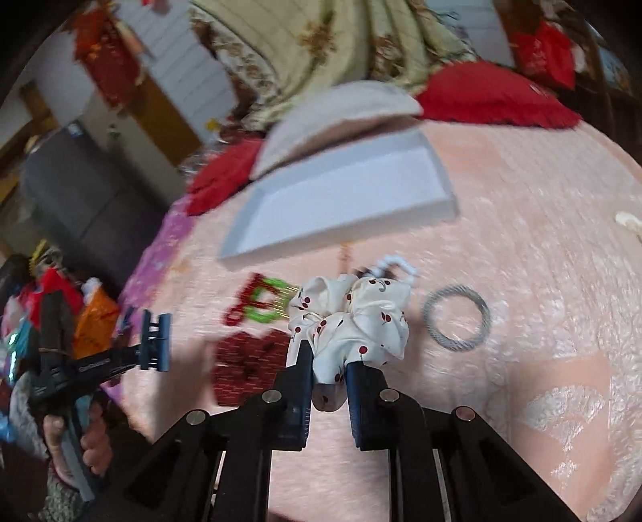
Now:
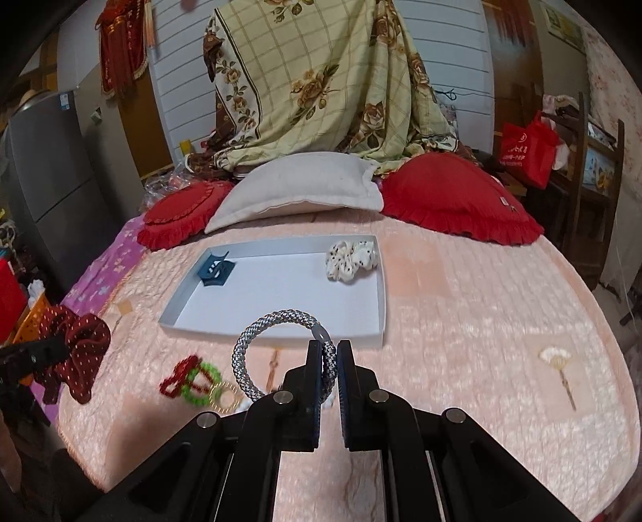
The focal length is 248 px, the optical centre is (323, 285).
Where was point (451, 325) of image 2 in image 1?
[520, 190]
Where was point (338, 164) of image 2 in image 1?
[365, 86]
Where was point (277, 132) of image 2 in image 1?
[299, 84]
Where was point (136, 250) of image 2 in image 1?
[186, 222]
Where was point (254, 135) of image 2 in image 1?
[276, 94]
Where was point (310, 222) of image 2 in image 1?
[353, 140]
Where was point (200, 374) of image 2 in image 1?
[264, 291]
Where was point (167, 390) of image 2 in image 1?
[231, 319]
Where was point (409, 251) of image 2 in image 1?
[458, 141]
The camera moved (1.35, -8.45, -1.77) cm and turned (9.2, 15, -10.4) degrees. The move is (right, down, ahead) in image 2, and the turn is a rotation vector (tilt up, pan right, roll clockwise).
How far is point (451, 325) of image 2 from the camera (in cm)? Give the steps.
Same point in image 1: (520, 190)
Lens distortion: too large to triangulate
Depth by eye ≈ 28.9 cm
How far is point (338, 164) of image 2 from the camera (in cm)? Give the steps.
Same point in image 1: (365, 86)
Lens distortion: too large to triangulate
Depth by eye ≈ 53.1 cm
